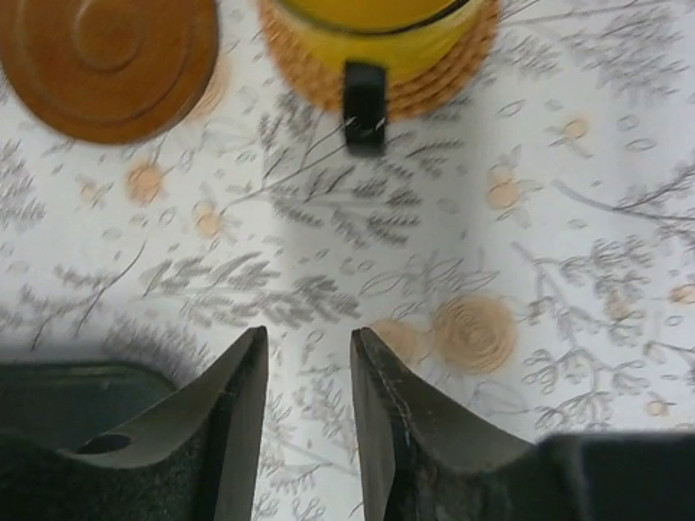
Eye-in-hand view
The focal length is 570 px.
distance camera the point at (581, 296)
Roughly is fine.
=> Maybe 10 in.
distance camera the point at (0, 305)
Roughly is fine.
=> Maybe 11 in.
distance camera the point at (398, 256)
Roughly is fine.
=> Maybe 11 in.
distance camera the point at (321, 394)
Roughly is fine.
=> Maybe 11 in.
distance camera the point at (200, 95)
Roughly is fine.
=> Maybe 10 in.
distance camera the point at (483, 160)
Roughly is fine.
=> Maybe 10 in.
